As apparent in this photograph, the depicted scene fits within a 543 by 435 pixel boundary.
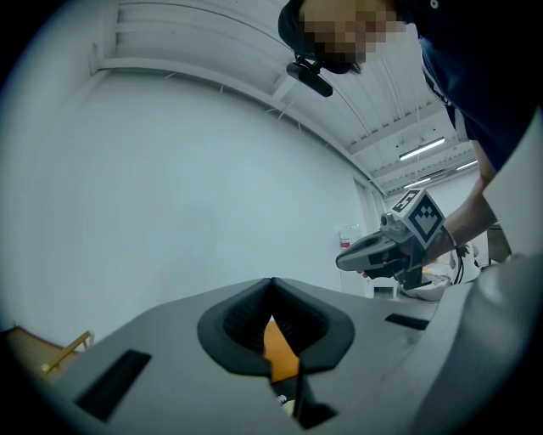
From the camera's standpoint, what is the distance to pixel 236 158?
1008 mm

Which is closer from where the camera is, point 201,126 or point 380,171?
point 201,126

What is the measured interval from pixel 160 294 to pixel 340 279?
67.71 inches

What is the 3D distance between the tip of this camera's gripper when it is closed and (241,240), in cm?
78.8

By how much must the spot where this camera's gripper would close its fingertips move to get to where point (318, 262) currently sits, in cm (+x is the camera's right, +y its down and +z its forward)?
(48.3, 41.7, 110.5)

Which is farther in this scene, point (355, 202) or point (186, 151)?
point (355, 202)

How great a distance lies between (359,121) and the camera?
1694mm

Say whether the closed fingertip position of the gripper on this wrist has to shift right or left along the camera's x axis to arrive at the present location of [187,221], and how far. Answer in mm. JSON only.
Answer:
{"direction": "left", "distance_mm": 510}

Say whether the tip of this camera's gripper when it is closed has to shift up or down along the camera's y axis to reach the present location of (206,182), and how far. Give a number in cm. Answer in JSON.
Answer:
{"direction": "up", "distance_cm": 29.5}

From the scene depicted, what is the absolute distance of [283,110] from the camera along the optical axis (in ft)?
4.938

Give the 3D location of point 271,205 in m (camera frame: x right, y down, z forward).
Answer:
(0.006, -0.100, 1.083)

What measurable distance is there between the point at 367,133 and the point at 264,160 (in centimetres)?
243.7

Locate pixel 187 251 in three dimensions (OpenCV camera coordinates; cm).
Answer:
(-48.7, 20.0, 65.9)

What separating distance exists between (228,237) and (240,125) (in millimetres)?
1131

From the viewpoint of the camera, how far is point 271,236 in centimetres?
100.2

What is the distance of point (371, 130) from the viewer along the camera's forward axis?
1.843 m

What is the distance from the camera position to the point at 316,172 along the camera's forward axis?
5.438 feet

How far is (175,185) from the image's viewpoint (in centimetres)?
69.6

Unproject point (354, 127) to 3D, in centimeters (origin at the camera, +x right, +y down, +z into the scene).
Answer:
(155.9, -167.3, 183.5)

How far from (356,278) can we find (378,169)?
3.554 metres

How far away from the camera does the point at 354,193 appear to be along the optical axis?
2245 mm

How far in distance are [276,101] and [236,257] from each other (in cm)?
190.7

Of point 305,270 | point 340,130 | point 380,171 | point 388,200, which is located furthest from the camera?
point 388,200

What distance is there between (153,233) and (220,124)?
1069mm

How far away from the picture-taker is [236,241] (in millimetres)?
840

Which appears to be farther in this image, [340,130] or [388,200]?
[388,200]

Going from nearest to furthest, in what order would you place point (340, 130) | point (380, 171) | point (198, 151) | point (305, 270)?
point (198, 151) < point (305, 270) < point (340, 130) < point (380, 171)
